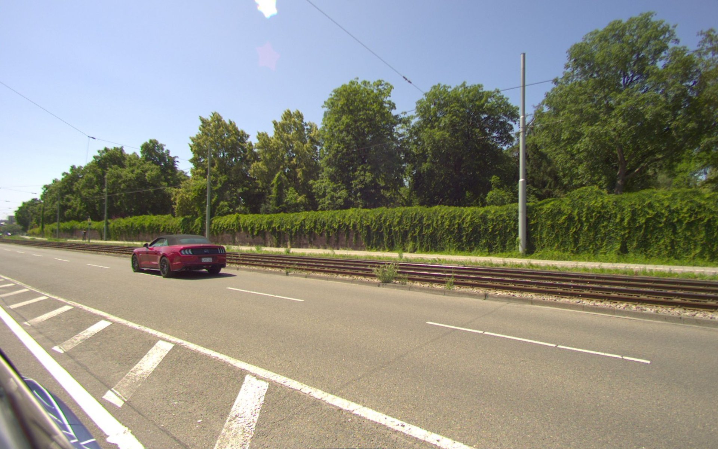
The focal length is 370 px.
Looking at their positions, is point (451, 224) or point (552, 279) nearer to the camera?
point (552, 279)

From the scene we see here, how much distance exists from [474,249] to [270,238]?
61.5ft

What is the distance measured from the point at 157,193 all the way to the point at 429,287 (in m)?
62.8

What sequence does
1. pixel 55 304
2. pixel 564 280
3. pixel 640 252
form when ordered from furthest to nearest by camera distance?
1. pixel 640 252
2. pixel 564 280
3. pixel 55 304

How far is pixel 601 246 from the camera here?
56.9 feet

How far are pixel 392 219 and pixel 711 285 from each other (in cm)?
1619

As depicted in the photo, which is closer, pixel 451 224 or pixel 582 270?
pixel 582 270

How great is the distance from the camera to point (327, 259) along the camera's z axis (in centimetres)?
2040

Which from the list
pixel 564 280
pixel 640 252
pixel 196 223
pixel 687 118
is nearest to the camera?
pixel 564 280

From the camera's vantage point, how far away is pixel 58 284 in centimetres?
1087

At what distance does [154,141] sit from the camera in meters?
69.9

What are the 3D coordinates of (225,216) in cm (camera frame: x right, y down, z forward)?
(-1381, -70, 4019)

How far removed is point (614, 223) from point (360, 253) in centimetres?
1386

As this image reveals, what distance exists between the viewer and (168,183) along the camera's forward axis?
2707 inches

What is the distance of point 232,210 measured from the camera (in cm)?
4154

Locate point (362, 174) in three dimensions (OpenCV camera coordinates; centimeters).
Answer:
(68, -370, 2950)

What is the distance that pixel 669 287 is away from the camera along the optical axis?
398 inches

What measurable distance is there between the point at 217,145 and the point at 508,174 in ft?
105

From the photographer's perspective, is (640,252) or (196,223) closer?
(640,252)

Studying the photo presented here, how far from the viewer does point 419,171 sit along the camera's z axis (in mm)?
28992

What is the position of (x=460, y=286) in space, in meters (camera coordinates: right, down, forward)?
(3.06, 1.74, 10.60)

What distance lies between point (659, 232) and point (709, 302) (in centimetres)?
941

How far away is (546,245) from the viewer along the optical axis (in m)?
18.8
